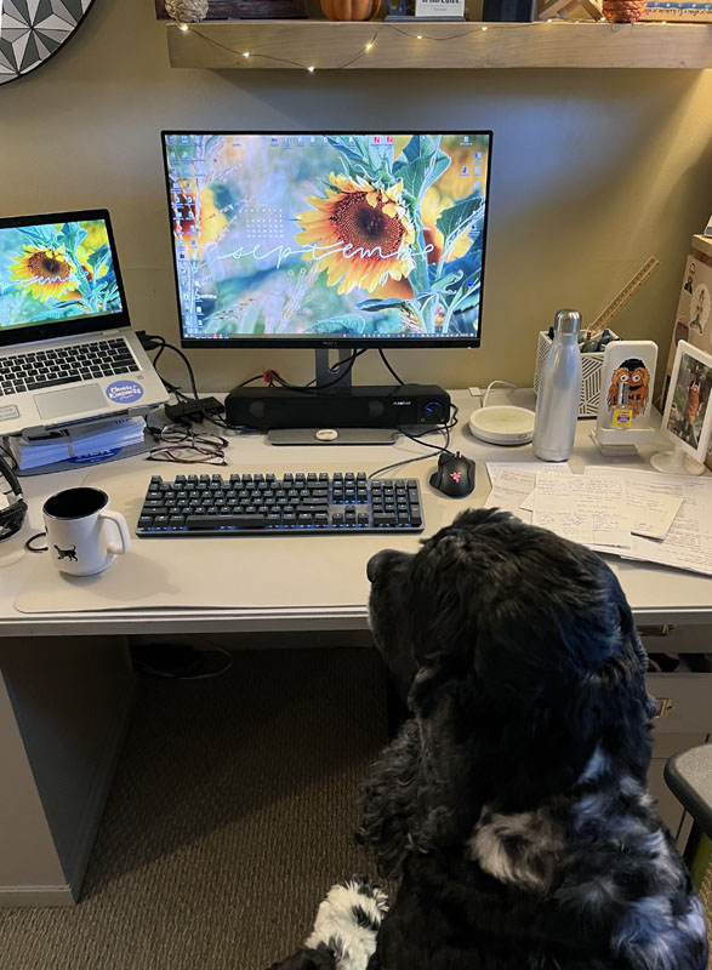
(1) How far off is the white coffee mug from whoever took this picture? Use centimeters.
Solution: 170
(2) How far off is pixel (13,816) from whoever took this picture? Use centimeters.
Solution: 193
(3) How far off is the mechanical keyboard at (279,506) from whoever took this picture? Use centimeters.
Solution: 185
